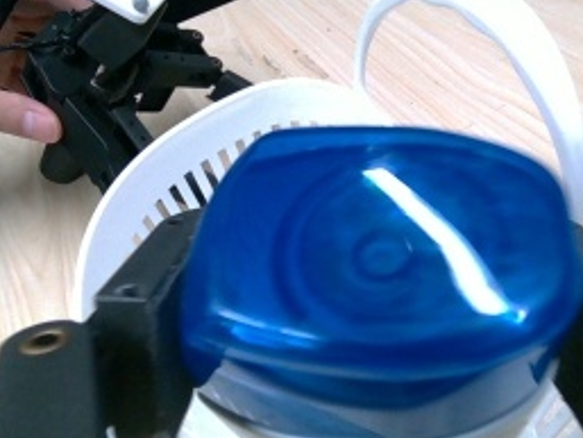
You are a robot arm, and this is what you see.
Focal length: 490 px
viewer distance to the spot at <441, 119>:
30.6 cm.
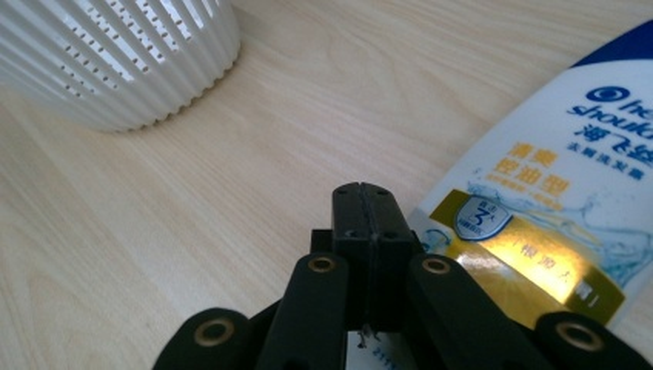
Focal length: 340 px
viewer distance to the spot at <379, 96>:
15.8 cm.
